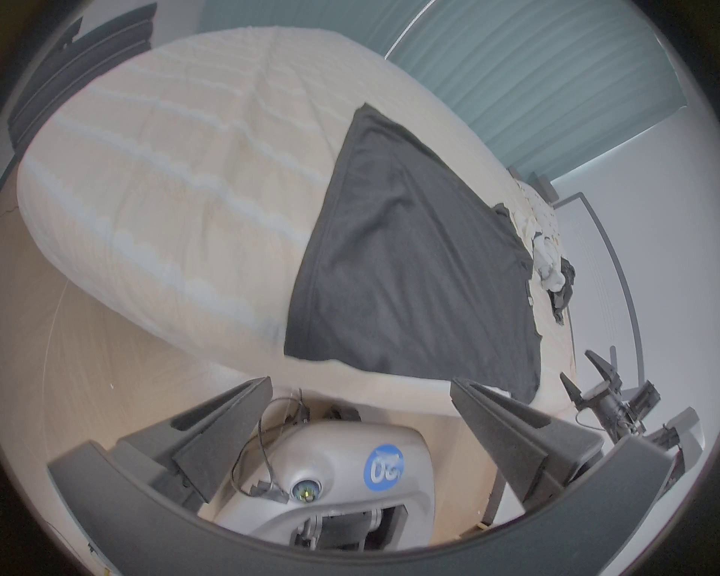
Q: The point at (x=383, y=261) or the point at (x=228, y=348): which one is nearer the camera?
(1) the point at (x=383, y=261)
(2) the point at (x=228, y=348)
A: 2
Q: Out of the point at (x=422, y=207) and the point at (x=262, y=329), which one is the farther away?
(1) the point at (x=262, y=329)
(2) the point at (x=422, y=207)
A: 2
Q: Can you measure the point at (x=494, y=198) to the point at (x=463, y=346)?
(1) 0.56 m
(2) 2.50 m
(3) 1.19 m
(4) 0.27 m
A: 1
